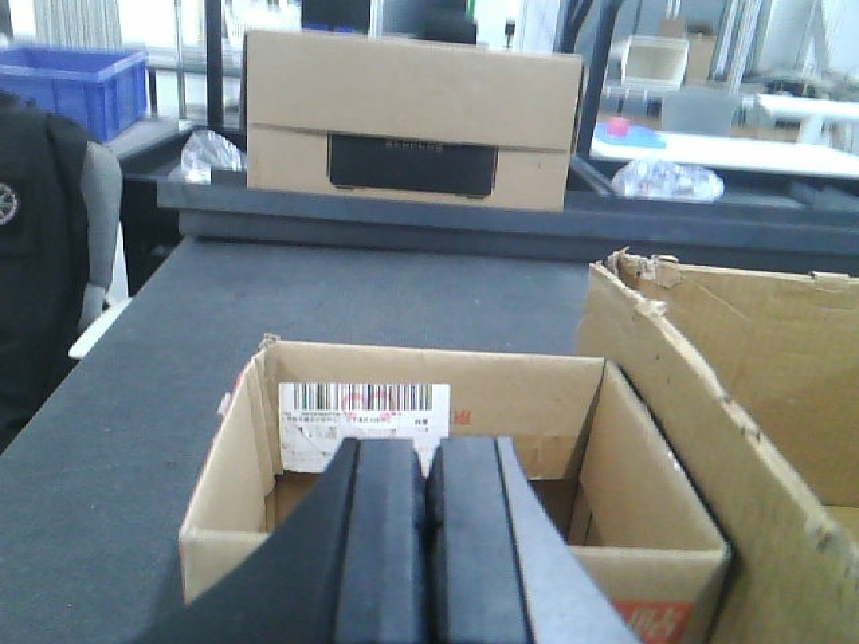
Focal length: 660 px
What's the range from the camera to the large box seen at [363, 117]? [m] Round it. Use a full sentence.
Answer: The z-distance from the camera to the large box seen at [363, 117] is 0.92 metres.
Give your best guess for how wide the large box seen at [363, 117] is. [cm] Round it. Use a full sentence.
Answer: The width of the large box seen at [363, 117] is 22 centimetres.
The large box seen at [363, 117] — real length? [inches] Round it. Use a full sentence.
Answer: The length of the large box seen at [363, 117] is about 18 inches.
